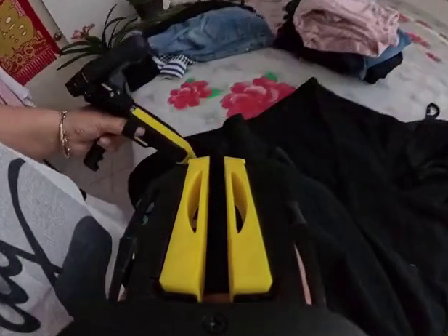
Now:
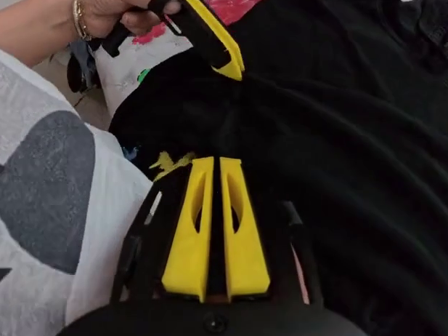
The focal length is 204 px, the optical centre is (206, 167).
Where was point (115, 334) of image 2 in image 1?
on the gripper
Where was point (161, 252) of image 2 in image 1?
on the gripper
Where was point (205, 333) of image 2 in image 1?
on the gripper
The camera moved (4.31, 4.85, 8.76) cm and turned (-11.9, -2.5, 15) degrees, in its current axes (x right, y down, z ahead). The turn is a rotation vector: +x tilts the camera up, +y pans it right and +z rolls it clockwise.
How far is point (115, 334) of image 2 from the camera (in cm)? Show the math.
Same point in image 1: it moves with the camera, so can't triangulate
Depth by eye ~ 4.1 cm
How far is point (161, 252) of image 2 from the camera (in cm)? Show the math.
Same point in image 1: it moves with the camera, so can't triangulate
Depth by eye ~ 6.9 cm
